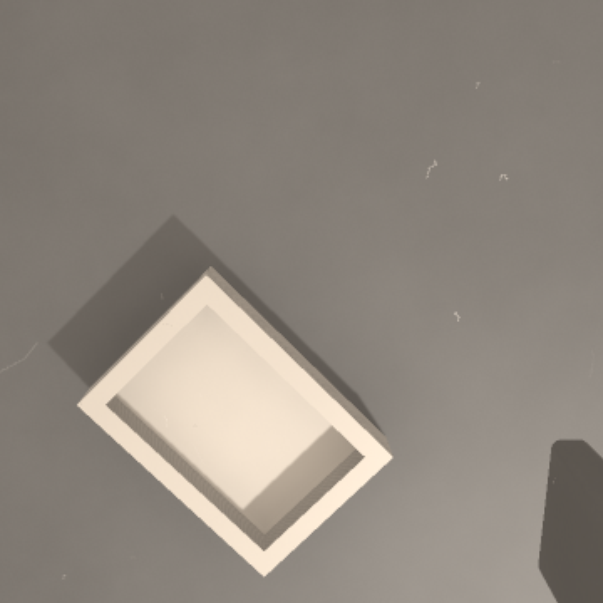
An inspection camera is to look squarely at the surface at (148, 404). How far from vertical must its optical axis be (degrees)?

0°

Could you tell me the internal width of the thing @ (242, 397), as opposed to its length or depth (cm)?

4.9 cm

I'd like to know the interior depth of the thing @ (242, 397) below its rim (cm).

1.3 cm

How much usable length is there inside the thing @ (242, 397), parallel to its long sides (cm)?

7.5 cm

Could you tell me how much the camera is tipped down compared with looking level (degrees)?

79°

